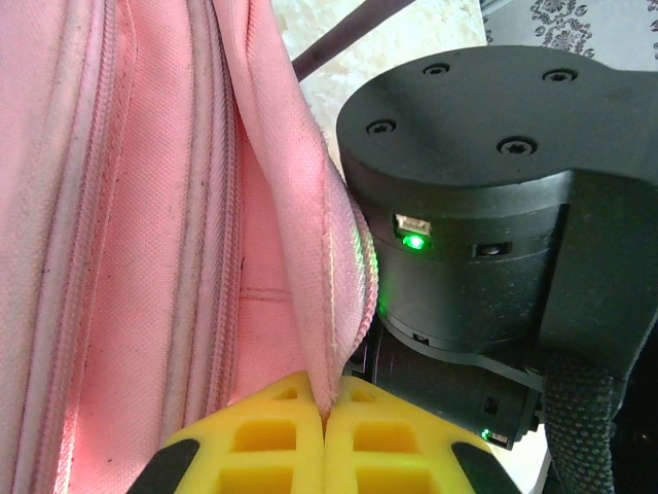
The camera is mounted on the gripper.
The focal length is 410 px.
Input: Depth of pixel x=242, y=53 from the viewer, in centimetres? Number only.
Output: 9.3
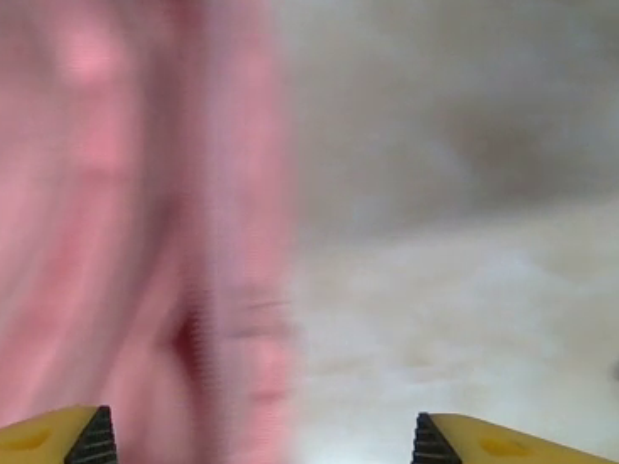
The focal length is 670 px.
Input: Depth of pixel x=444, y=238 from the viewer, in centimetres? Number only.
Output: 25.8
